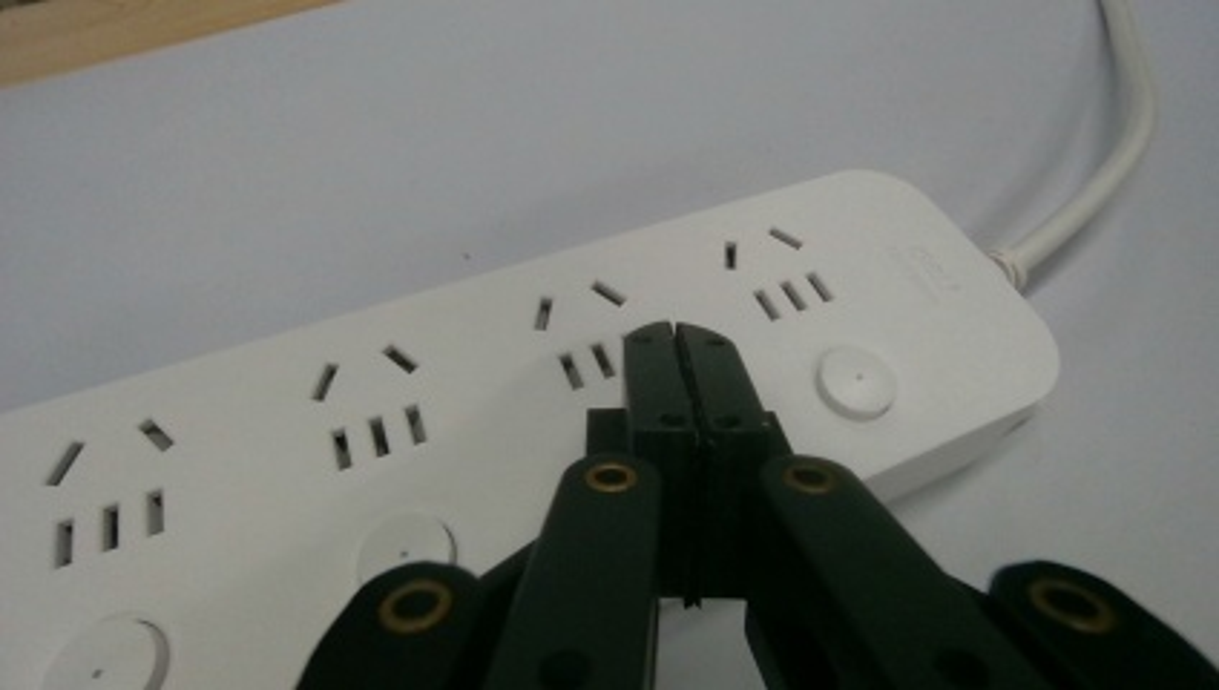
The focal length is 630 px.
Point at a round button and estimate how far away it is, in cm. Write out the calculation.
Location: (858, 380)
Edge pixels: (819, 365), (891, 401)
Span in pixels = √((891 − 819)² + (401 − 365)²) = 80 px
Physical span ≈ 1.4 cm
Depth = focal length × physical span / span in pixels = 630 × 1.4 / 80 = 11.0 cm
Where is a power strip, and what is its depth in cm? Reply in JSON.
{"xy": [231, 481], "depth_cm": 10.3}
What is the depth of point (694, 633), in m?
0.12
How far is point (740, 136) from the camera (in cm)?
20.1
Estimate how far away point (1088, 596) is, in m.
0.06
